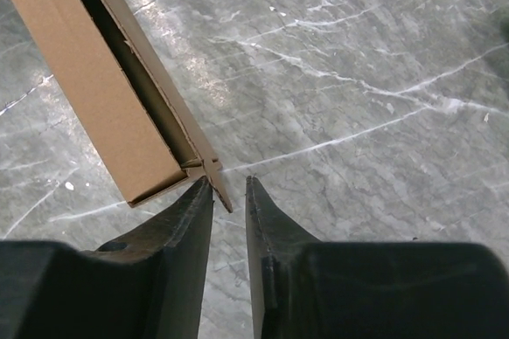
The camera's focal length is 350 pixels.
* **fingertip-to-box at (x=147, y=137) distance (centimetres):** 4
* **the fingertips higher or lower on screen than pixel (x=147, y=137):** lower
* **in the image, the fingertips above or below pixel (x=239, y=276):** above
